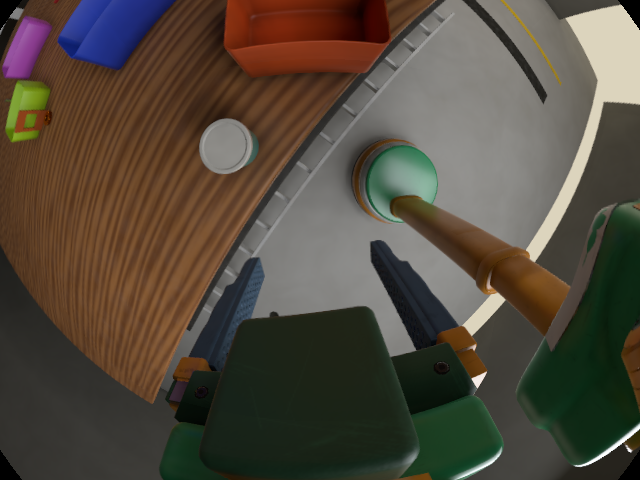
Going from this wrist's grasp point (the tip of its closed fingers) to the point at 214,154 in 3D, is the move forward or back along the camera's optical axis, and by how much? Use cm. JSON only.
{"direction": "forward", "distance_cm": 9.3}

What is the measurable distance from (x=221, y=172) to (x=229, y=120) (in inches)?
2.66

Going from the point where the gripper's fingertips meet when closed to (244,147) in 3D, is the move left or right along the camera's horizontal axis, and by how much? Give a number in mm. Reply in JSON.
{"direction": "left", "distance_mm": 91}

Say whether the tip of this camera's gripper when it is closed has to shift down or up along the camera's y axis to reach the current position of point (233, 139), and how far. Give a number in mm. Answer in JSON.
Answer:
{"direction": "up", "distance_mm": 140}

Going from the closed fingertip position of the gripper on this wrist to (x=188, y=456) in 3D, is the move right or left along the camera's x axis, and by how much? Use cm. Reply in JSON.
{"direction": "left", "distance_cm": 2.7}

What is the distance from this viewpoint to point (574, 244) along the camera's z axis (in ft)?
3.46

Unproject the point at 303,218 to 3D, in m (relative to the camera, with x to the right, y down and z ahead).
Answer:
(-0.085, -0.111, 1.182)

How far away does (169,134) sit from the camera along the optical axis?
0.30 metres

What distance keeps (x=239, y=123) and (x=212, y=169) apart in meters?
0.07

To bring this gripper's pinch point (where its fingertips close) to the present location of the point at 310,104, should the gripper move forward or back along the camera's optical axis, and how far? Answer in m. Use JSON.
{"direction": "forward", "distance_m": 0.136}

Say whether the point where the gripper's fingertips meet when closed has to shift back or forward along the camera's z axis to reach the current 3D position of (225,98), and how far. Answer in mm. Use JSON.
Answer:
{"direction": "forward", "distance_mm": 123}

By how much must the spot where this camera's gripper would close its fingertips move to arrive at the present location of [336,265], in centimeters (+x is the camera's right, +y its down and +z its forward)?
(9.6, 12.9, 111.9)

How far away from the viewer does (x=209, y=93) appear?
285 millimetres

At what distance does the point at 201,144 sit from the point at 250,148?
6.8 cm

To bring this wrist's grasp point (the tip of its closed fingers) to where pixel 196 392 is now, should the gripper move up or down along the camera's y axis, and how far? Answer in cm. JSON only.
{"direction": "down", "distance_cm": 3.0}

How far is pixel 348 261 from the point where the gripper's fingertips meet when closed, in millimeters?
1131

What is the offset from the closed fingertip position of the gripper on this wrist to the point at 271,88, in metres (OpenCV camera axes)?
(-0.070, -0.243, 0.124)

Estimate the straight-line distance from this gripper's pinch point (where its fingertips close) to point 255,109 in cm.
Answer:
26.9

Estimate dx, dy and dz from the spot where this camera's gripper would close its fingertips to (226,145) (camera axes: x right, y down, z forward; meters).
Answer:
(-0.115, -0.133, 0.090)

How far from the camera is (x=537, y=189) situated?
1161mm
